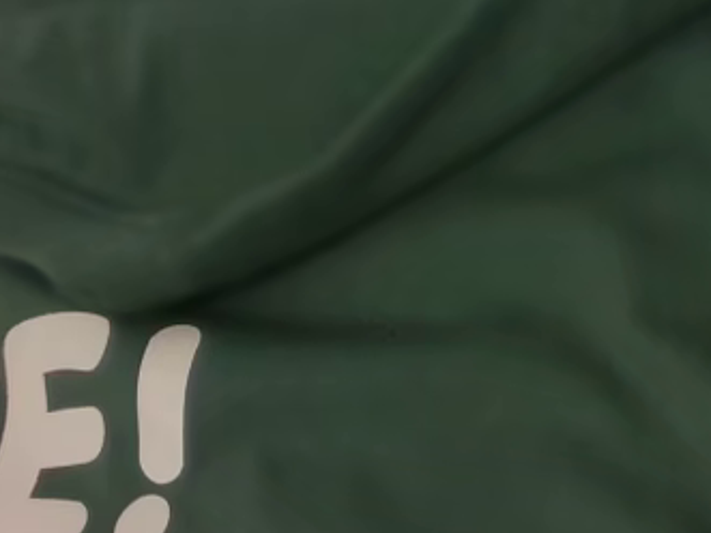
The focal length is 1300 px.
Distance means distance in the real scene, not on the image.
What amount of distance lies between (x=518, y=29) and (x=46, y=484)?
142 mm

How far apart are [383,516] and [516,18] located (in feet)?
0.335

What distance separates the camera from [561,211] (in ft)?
0.860

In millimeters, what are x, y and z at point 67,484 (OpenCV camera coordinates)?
(-62, 47, 290)

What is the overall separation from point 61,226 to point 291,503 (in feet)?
0.276

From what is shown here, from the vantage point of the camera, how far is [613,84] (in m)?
0.269

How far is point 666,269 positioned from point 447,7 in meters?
0.087

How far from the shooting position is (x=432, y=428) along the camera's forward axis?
256 mm

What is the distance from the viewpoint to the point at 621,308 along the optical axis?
24.9cm

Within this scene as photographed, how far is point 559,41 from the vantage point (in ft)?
0.853

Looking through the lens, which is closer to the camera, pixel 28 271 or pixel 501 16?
pixel 501 16

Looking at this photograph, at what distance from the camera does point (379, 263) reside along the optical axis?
0.899ft

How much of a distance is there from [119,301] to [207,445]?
3.7 cm

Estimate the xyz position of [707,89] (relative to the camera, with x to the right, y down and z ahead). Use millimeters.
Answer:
(72, -36, 260)

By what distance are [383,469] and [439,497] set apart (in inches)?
0.51

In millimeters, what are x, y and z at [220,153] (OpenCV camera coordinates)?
(-31, -26, 306)

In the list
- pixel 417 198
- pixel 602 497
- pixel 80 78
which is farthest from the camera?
pixel 80 78

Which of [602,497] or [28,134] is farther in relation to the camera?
[28,134]

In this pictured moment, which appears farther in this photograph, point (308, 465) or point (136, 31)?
point (136, 31)

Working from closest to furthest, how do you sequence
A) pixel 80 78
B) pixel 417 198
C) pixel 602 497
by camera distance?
pixel 602 497, pixel 417 198, pixel 80 78

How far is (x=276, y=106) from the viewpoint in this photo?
1.001ft

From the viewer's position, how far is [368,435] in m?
0.260

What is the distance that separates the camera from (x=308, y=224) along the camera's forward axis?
0.270m
